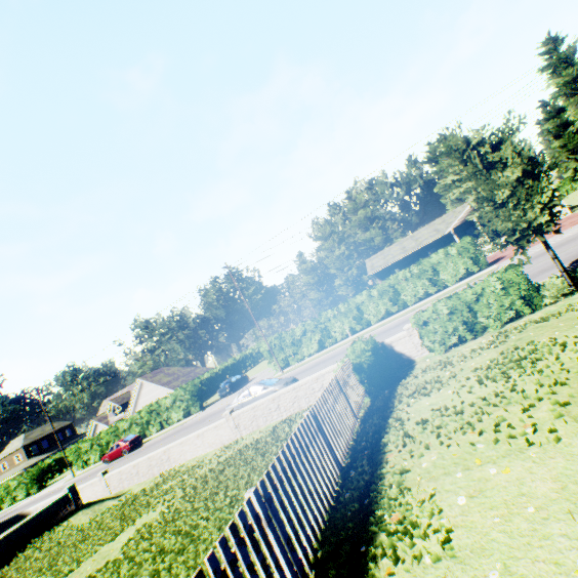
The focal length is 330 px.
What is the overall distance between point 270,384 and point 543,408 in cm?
1665

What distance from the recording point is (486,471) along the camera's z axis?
12.9 ft

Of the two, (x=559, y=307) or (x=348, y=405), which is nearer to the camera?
(x=348, y=405)

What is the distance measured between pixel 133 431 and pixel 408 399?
135 ft

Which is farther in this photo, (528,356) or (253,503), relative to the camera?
(528,356)

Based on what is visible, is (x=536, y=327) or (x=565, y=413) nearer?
(x=565, y=413)

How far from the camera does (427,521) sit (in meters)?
3.73

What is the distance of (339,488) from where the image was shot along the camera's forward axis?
548 centimetres

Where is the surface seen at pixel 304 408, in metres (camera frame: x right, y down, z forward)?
(0.77, 5.60, 15.49)

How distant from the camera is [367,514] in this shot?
439cm

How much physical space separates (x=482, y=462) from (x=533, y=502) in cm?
91

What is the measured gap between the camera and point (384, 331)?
24213mm

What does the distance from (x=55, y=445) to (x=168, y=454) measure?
72.8m

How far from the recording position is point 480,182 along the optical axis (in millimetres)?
11112

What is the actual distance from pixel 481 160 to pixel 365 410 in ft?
30.5

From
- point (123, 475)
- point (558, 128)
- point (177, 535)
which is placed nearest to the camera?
point (177, 535)

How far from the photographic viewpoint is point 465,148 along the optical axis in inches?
446

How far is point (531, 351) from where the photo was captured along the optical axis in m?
6.62

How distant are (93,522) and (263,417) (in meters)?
8.36

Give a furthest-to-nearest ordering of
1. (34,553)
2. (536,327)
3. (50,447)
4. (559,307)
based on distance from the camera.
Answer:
(50,447) → (34,553) → (559,307) → (536,327)

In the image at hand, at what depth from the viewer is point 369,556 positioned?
11.8 ft

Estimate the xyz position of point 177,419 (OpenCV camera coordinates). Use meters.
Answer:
(-12.84, 15.17, 38.84)

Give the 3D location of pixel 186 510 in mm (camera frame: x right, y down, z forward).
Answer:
(-2732, 5920, 8983)
